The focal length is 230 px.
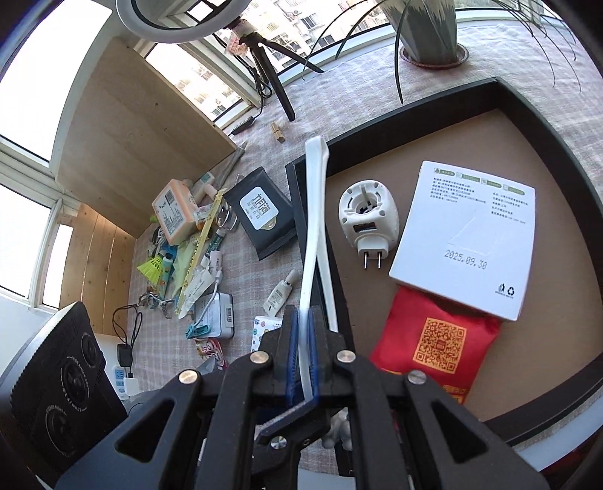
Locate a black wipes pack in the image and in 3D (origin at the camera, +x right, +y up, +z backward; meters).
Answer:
(260, 211), at (-0.057, 0.056, -0.316)

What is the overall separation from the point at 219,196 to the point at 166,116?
9.00 inches

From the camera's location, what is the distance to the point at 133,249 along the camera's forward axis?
0.685 metres

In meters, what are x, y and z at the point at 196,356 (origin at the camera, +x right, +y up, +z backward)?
(-0.182, -0.181, -0.343)

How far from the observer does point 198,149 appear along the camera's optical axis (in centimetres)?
44.1

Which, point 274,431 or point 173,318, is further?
point 173,318

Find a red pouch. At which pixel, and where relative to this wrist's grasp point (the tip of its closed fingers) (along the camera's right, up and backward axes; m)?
(433, 339), offset (0.096, -0.029, -0.014)

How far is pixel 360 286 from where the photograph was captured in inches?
9.14

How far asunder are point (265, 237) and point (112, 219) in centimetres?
68.3

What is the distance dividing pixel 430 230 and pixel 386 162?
0.121 metres

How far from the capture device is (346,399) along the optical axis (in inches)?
2.55

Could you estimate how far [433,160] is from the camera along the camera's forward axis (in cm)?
22.2

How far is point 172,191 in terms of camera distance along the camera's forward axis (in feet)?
1.322

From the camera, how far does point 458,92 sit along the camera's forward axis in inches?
6.91

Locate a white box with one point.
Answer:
(467,237)

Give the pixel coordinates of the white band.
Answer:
(315, 211)

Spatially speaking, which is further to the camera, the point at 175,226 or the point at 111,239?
the point at 111,239

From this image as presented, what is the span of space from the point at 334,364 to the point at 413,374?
2.9 cm

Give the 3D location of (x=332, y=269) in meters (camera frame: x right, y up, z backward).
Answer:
(0.033, -0.019, -0.244)

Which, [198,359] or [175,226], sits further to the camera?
[175,226]

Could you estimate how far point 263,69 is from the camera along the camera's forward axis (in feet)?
1.025
